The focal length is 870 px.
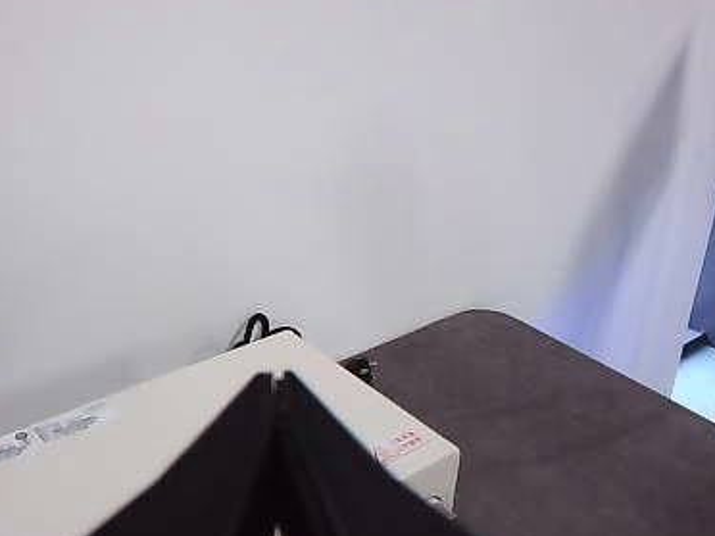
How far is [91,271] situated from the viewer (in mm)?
818

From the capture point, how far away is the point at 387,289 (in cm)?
114.5

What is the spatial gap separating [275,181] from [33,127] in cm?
28.7

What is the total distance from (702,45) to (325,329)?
2.710ft

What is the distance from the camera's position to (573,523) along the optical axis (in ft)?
2.976

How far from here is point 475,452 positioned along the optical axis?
990 millimetres

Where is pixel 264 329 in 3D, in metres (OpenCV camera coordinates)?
(-0.109, 0.072, 1.015)

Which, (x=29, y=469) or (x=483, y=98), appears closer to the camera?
(x=29, y=469)

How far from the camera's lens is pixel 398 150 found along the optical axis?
1.056 m

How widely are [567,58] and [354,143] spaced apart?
0.394 metres

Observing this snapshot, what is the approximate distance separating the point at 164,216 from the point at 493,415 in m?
0.464

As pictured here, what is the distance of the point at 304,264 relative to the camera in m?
1.020

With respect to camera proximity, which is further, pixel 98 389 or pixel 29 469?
pixel 98 389

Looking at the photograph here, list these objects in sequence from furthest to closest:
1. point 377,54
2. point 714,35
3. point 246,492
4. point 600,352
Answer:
point 600,352
point 714,35
point 377,54
point 246,492

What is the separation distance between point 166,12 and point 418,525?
2.461 ft

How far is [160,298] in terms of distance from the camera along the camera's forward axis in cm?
89.0

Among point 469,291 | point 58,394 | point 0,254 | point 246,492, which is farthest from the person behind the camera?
point 469,291

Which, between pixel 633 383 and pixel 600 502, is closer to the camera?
pixel 600 502

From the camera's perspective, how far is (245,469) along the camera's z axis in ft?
0.324

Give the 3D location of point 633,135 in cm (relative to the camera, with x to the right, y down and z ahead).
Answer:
(43.2, -21.0, 141.8)

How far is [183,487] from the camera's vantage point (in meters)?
0.094

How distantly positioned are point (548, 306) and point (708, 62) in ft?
1.597

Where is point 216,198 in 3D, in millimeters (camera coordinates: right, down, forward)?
(-146, -71, 890)
